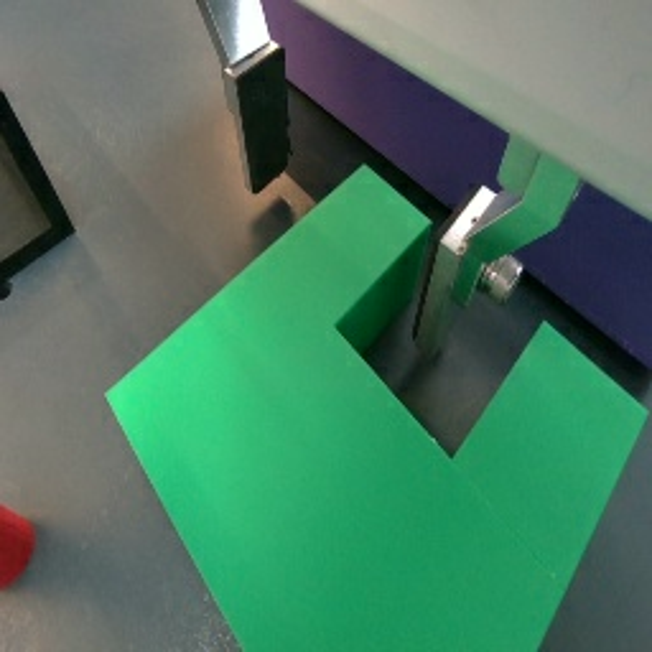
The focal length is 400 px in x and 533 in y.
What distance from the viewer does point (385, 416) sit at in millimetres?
100

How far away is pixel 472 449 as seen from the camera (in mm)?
96

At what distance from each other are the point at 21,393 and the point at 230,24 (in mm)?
121

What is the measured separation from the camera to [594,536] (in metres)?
0.116

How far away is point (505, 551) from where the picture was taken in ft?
0.283

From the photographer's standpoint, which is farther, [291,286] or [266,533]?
[291,286]

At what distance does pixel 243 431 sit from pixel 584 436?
0.084 m

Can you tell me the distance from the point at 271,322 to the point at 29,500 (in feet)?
0.280

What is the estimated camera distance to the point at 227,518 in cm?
8.9

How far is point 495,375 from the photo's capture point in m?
0.139

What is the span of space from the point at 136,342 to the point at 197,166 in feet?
0.241

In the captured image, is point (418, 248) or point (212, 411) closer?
point (212, 411)

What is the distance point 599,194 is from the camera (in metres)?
0.121

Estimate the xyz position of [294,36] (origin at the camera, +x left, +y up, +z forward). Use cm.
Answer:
(1.2, 10.5, 19.1)

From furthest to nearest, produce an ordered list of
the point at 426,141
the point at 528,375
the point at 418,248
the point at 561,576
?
the point at 426,141 → the point at 418,248 → the point at 528,375 → the point at 561,576

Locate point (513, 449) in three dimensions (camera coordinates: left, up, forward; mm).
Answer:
(-47, -23, 96)

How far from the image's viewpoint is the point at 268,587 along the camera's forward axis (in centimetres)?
8.3

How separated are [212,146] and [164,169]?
0.079 ft

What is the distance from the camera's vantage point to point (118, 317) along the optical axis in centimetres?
14.9

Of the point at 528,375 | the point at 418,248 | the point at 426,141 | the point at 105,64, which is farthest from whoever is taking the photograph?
the point at 105,64

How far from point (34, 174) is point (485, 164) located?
16.7 cm

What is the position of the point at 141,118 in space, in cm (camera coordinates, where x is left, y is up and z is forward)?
(9.0, 7.9, 20.1)

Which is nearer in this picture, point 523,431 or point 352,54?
point 523,431
